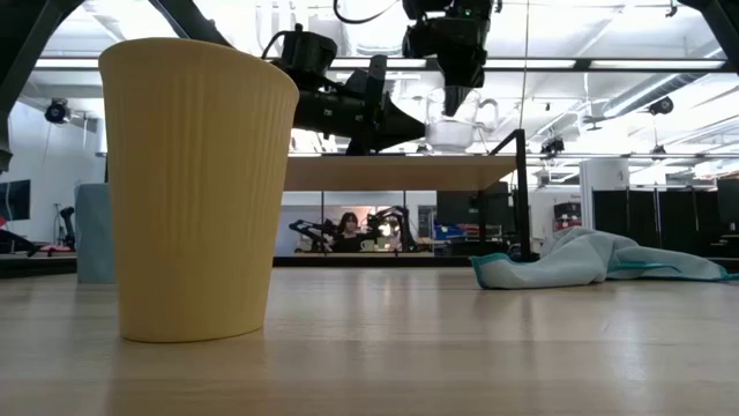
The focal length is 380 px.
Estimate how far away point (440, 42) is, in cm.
53.3
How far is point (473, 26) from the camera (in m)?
0.451
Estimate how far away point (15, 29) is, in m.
0.401
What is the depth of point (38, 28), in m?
0.418
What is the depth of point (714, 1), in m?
0.413
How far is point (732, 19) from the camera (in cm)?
39.9
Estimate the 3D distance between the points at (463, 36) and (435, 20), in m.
0.042
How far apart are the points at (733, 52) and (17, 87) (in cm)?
79.5
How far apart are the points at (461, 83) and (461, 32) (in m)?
0.084
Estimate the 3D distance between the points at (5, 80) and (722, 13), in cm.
77.1
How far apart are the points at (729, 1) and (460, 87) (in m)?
0.291
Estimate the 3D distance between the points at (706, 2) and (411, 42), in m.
0.342
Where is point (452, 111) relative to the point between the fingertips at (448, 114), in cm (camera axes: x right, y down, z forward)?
0.3, -0.3, -0.8
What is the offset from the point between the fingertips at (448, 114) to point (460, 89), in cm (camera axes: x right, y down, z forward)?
1.2, -3.1, -1.9
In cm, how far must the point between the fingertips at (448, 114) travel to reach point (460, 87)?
4.1
